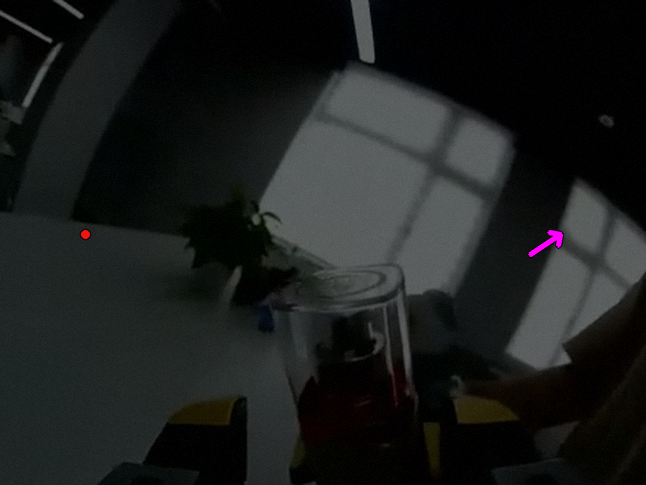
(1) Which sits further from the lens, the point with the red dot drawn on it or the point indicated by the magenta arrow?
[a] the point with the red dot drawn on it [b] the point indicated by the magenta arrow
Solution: b
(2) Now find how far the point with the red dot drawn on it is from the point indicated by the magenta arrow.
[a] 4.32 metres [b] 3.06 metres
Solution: b
